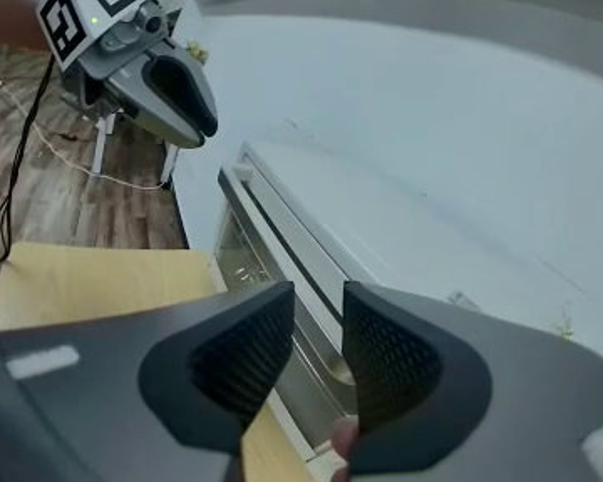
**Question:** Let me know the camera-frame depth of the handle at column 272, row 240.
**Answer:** 21.9 centimeters

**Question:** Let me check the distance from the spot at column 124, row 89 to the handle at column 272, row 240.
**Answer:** 17.9 centimeters

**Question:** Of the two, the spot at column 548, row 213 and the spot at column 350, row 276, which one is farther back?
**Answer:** the spot at column 548, row 213

